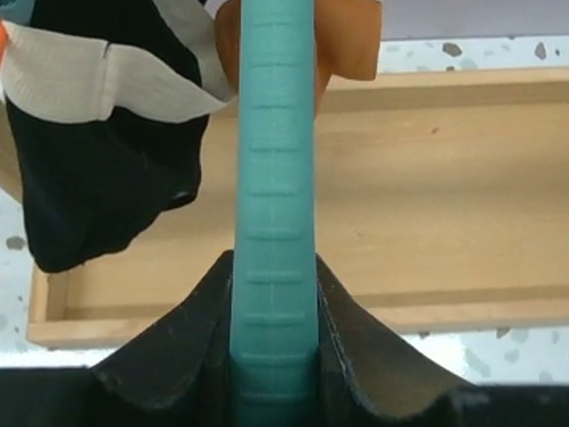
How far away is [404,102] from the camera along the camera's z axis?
2.058 feet

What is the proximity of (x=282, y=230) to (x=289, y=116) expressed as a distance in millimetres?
20

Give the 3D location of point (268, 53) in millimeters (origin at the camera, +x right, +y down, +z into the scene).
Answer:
(-3, -29, 110)

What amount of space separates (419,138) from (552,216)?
0.15m

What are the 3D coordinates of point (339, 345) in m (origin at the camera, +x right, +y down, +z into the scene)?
(0.008, 0.019, 0.093)

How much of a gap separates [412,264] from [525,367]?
135 millimetres

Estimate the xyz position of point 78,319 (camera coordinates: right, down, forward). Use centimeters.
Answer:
(-19.0, 9.8, 57.6)

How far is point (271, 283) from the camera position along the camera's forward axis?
9.8cm

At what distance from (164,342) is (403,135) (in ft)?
1.85

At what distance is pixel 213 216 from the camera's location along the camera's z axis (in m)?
0.61

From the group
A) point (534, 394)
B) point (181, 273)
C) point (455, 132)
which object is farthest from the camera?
point (455, 132)

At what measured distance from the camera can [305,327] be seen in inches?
3.83

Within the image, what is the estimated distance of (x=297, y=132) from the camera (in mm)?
106

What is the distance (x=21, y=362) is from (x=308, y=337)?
0.55 meters

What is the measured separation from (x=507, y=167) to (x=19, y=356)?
50.0 cm

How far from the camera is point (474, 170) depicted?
2.032 feet

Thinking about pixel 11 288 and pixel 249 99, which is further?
pixel 11 288

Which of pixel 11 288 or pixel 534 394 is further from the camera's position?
pixel 11 288

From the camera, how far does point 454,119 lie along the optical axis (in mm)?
636

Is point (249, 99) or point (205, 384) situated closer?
point (205, 384)

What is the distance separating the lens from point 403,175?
2.030 feet

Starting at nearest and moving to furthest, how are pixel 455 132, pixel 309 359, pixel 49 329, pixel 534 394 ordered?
pixel 534 394
pixel 309 359
pixel 49 329
pixel 455 132

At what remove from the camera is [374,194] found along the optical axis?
612 mm
